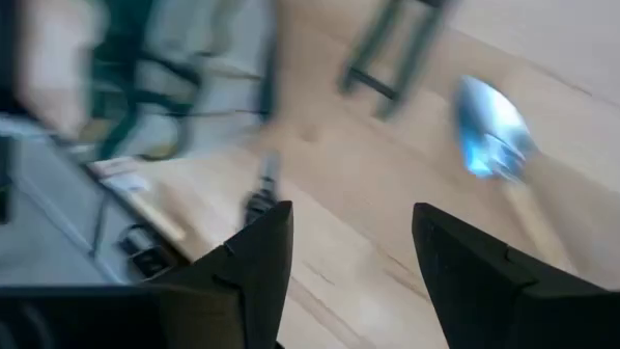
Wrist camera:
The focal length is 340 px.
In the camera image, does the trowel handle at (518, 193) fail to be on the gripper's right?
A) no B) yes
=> A) no
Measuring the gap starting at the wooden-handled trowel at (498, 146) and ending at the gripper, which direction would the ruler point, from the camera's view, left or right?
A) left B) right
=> A) left
